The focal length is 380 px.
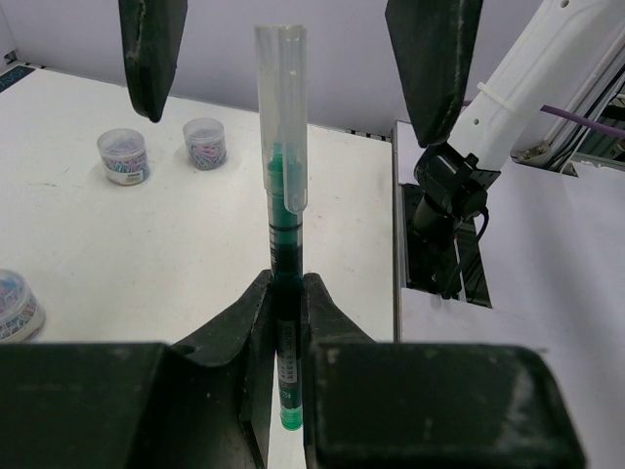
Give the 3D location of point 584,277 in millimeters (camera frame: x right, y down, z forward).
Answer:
(405, 58, 551)

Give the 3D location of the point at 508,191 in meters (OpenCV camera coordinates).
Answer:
(0.353, -0.082, 0.662)

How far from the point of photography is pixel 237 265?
0.467 meters

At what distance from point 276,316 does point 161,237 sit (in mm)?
390

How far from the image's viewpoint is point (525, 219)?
61.9 centimetres

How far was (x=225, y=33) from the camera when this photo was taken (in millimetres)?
659

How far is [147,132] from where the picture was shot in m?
0.613

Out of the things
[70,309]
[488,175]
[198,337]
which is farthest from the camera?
[488,175]

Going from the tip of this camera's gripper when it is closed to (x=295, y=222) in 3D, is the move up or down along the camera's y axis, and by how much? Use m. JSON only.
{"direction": "up", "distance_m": 0.021}

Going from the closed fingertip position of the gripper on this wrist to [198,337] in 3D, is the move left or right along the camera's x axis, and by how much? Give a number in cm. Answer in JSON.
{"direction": "left", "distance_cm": 1.8}

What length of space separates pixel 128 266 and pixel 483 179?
42.0cm

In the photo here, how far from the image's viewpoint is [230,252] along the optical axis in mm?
478

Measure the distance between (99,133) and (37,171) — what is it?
11.3cm

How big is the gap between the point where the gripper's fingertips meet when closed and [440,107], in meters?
0.088

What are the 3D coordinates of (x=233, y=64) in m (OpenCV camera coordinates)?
(-0.130, -0.315, 0.695)

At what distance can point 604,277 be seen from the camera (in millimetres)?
557

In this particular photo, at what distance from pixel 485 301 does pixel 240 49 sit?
1.874 ft

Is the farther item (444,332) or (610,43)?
(610,43)

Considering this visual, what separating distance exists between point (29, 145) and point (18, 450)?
0.663 metres

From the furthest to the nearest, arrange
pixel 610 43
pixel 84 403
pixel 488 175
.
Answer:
pixel 610 43, pixel 488 175, pixel 84 403

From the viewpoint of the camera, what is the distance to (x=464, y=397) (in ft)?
0.104

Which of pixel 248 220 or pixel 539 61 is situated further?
pixel 248 220

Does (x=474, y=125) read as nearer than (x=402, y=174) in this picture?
Yes

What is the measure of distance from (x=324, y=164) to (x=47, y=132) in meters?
0.429

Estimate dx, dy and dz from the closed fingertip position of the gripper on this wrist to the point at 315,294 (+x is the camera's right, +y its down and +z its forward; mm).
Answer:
(9, 0, -33)

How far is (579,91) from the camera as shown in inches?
25.13

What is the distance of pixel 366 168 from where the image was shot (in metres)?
0.640
